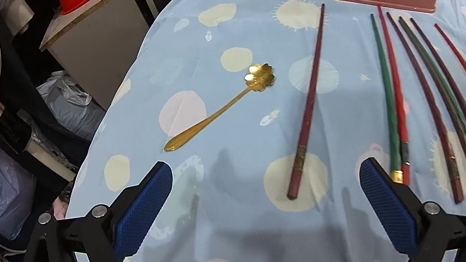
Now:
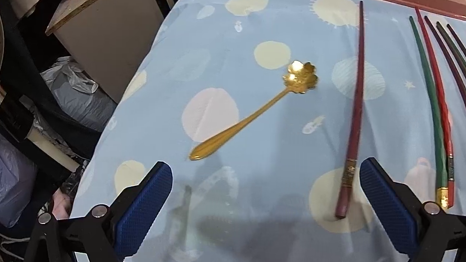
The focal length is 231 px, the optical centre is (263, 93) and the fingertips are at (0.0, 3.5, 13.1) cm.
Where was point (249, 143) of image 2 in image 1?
[213, 135]
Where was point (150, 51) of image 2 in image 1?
[134, 62]
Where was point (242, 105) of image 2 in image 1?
[209, 104]
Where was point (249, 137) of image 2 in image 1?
[214, 130]
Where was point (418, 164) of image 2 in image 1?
[370, 150]
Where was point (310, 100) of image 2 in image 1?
[267, 96]
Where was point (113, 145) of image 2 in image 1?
[102, 144]
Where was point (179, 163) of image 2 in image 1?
[156, 154]
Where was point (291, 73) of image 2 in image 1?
[251, 74]
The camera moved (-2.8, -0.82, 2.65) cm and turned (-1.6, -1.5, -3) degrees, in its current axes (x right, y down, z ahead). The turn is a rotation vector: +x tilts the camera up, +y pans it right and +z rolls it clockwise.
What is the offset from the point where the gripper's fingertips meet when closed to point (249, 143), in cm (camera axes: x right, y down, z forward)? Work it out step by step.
Match in image 1: (213, 135)
Lens distortion: small
With the camera's turn undone = (213, 135) rotated by (1.6, 1.5, 3) degrees = (218, 126)
Disparity in x = 218 − 249 = -31 px
Pixels from centre = 218 − 263 = -45 px
Depth = (focal length × move right − pixels from centre × move ahead) ÷ disparity = (231 × (-2.8) − (-45) × 2.65) ÷ (-31) = (-646.8 − (-119.25)) ÷ (-31) = -527.55 ÷ (-31) = 17.0 cm
Right of the camera = (x − centre x) × depth ÷ focal length = (249 − 263) × 17.0 ÷ 231 = -1.0 cm
Down from the camera = (y − centre y) × depth ÷ focal length = (143 − 93) × 17.0 ÷ 231 = 3.7 cm
Offset = (right, down, depth) − fingertips = (-1.0, 3.7, 17.0) − (0.0, 3.5, 13.1) = (-1.0, 0.2, 3.9) cm
Would closing now pinch that exact spot? no
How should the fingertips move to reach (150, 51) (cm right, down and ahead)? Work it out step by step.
Match in image 1: (134, 62)
Lens distortion: too large to triangulate
Estimated depth ≈ 24.1 cm
Right of the camera ≈ -13.1 cm
Down from the camera ≈ -4.9 cm
Offset = (right, down, depth) − fingertips = (-13.1, -4.9, 24.1) − (0.0, 3.5, 13.1) = (-13.1, -8.4, 11.0) cm
Would closing now pinch that exact spot? no
